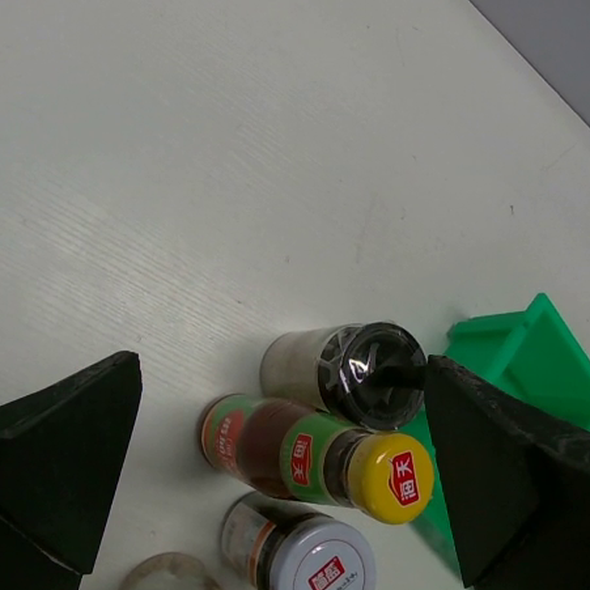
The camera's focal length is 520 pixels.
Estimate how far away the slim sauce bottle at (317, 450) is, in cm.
22.8
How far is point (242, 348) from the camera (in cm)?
36.8
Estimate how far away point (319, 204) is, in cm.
41.2
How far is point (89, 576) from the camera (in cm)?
30.6
